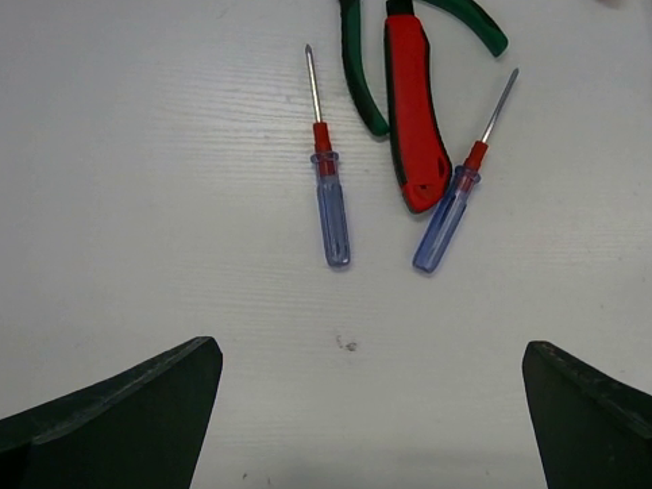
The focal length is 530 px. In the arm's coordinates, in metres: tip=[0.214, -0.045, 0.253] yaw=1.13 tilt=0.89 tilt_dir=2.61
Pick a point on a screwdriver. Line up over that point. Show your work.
Screwdriver: pixel (451, 208)
Spot straight below the gripper: (347, 314)
Gap right in the picture ~ 0.074 m
Gap up in the picture ~ 0.076 m
Picture right, in the arm's axes = (cos(yaw), sin(yaw)) = (cos(1.13), sin(1.13)) = (0.427, 0.904)
Picture up, in the arm's axes = (-sin(yaw), cos(yaw)) = (-0.904, 0.427)
Move = gap right * picture right + gap up * picture up = 0.074 * (0.427, 0.904) + 0.076 * (-0.904, 0.427) = (-0.037, 0.099) m
New position = tip + move = (0.214, -0.045) + (-0.037, 0.099) = (0.177, 0.054) m
Length of the move = sqrt((-0.037)**2 + 0.099**2) = 0.106 m
Lined up already (within 0.02 m)? 0.106 >= 0.02, so no
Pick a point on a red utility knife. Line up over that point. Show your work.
Red utility knife: pixel (424, 168)
Spot straight below the gripper: (347, 314)
Gap right in the picture ~ 0.053 m
Gap up in the picture ~ 0.103 m
Picture right, in the arm's axes = (cos(yaw), sin(yaw)) = (cos(1.13), sin(1.13)) = (0.427, 0.904)
Picture up, in the arm's axes = (-sin(yaw), cos(yaw)) = (-0.904, 0.427)
Move = gap right * picture right + gap up * picture up = 0.053 * (0.427, 0.904) + 0.103 * (-0.904, 0.427) = (-0.070, 0.092) m
New position = tip + move = (0.214, -0.045) + (-0.070, 0.092) = (0.144, 0.047) m
Length of the move = sqrt((-0.070)**2 + 0.092**2) = 0.116 m
Lined up already (within 0.02 m)? 0.116 >= 0.02, so no
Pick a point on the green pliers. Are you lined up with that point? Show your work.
Green pliers: pixel (471, 12)
Spot straight below the gripper: (347, 314)
Gap right in the picture ~ 0.088 m
Gap up in the picture ~ 0.216 m
Picture right, in the arm's axes = (cos(yaw), sin(yaw)) = (cos(1.13), sin(1.13)) = (0.427, 0.904)
Picture up, in the arm's axes = (-sin(yaw), cos(yaw)) = (-0.904, 0.427)
Move = gap right * picture right + gap up * picture up = 0.088 * (0.427, 0.904) + 0.216 * (-0.904, 0.427) = (-0.158, 0.172) m
New position = tip + move = (0.214, -0.045) + (-0.158, 0.172) = (0.056, 0.127) m
Length of the move = sqrt((-0.158)**2 + 0.172**2) = 0.234 m
Lined up (within 0.02 m)? 0.234 >= 0.02, so no
